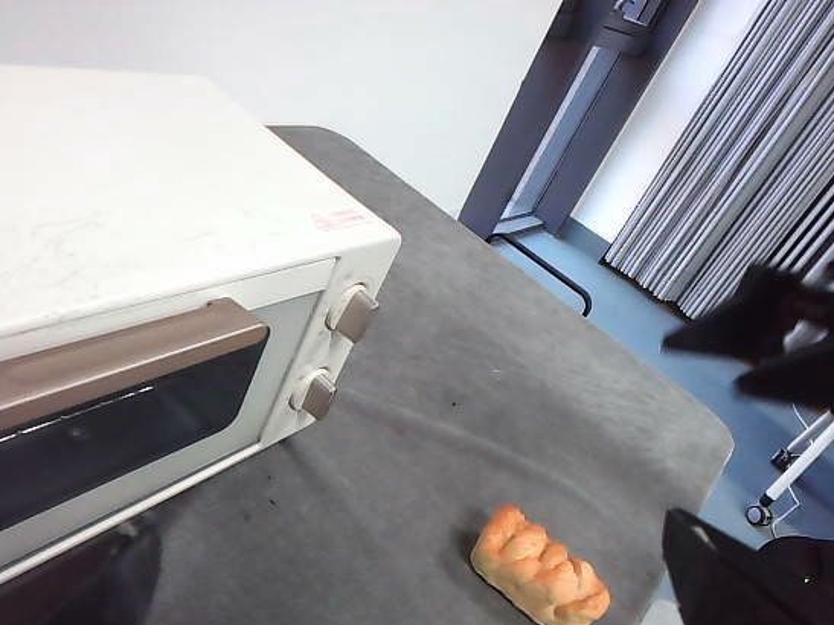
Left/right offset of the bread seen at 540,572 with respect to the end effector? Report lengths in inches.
right: 3.6 in
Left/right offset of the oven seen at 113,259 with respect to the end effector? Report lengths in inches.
left: 5.1 in
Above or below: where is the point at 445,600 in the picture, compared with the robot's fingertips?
below
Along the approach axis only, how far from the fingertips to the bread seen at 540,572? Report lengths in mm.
320 mm
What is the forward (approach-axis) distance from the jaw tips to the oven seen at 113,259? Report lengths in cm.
19.1 cm
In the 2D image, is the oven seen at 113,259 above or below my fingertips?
above
